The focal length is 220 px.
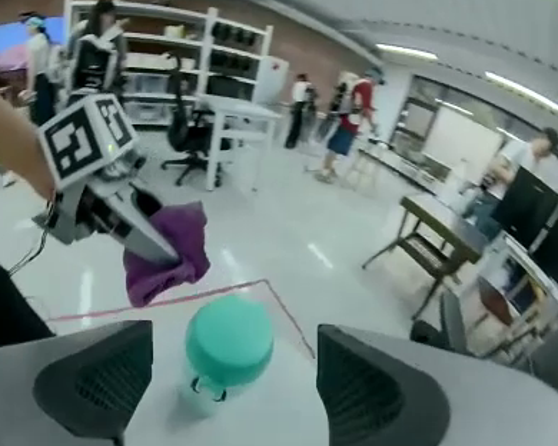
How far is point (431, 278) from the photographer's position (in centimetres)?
198.2

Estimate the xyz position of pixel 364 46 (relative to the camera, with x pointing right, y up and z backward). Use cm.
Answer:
(222.9, 415.9, -434.8)

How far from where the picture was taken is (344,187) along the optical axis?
10.353ft

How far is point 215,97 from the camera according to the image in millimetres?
1945

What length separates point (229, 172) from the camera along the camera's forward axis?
245.0cm

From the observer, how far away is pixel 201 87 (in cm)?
294.2

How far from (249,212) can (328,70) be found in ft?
15.112

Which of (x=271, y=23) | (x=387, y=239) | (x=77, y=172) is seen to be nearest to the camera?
(x=77, y=172)

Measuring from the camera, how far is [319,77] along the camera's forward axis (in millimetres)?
4553

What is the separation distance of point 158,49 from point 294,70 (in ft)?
9.202

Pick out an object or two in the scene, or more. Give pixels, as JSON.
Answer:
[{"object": "drink container", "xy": [229, 345]}]

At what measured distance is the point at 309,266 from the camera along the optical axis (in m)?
1.592

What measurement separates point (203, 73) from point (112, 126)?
3612 millimetres

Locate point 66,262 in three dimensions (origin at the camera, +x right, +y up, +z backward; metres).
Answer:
(-1.224, -0.246, -0.890)

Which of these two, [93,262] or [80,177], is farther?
[93,262]

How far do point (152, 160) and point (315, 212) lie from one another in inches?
73.93

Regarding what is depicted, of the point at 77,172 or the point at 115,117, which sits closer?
the point at 77,172

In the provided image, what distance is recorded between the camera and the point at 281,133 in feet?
14.342
